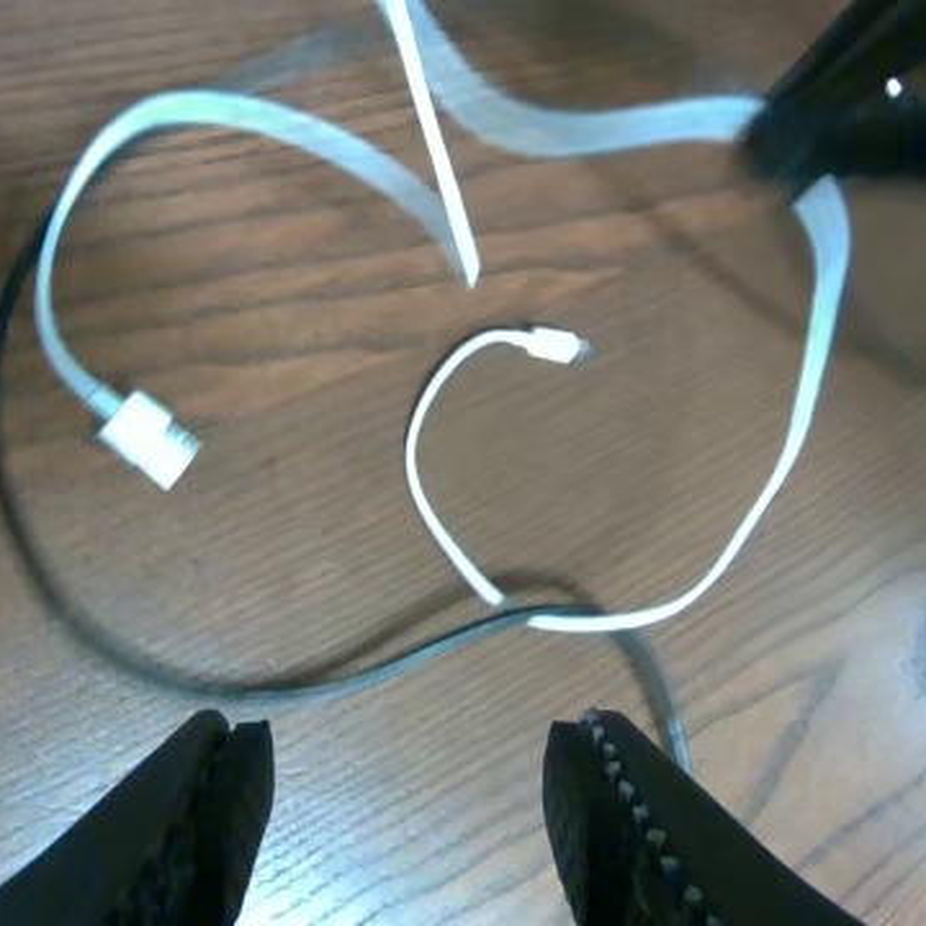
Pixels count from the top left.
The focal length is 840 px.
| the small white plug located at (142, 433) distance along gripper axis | 15 centimeters. |
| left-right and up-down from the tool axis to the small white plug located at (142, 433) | Left by 8 centimeters, down by 3 centimeters. |
